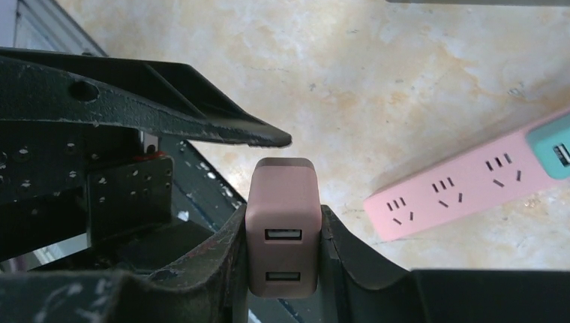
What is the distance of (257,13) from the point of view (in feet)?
1.111

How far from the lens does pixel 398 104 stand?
0.282 m

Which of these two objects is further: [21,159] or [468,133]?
[468,133]

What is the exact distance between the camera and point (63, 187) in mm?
152

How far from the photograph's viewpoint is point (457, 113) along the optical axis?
0.259 m

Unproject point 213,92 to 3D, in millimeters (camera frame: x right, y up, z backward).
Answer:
(-35, 34, -160)

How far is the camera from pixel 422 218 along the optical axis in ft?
0.870

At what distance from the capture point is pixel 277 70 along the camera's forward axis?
34.1 cm

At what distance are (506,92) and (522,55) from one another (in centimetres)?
2.8

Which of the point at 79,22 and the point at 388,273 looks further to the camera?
the point at 79,22

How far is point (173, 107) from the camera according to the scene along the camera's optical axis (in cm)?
14.0

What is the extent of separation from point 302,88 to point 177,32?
0.620 feet

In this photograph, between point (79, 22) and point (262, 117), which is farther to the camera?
point (79, 22)

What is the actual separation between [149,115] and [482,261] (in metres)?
0.287

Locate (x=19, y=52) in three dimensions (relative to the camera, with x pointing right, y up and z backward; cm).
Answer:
(-9.4, 3.8, -11.7)

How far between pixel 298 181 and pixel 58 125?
108mm

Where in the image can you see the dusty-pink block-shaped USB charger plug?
(283,199)

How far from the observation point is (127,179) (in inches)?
6.94
